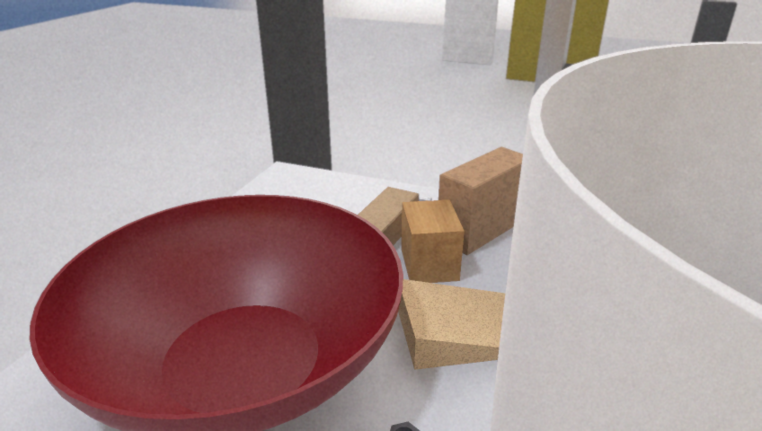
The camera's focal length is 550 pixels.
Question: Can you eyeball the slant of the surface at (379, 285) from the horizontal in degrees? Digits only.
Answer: 58

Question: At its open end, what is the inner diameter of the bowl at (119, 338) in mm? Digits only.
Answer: 154

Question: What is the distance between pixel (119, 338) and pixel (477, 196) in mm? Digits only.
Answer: 210

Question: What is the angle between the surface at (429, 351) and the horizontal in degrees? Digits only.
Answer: 90

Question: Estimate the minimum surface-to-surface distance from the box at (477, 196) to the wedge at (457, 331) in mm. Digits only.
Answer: 43

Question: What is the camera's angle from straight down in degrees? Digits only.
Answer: 60

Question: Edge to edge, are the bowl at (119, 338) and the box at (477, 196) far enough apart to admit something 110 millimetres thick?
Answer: no

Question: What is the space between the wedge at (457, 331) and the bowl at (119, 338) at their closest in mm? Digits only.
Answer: 16

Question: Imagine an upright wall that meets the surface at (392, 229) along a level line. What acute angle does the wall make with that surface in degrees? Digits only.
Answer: 1

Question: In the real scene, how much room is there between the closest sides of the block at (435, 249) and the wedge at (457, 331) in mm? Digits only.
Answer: 19

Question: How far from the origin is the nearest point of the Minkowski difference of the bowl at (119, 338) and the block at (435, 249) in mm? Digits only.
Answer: 30

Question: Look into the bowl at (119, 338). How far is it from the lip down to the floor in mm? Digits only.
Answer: 47

